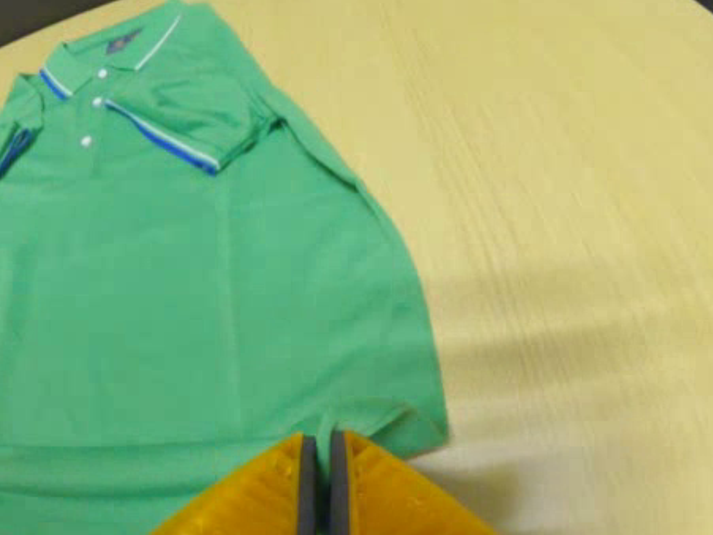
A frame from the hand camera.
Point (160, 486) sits 8.3 inches from the camera.
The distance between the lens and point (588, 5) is 15.0 inches.
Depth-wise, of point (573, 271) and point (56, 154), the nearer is point (573, 271).
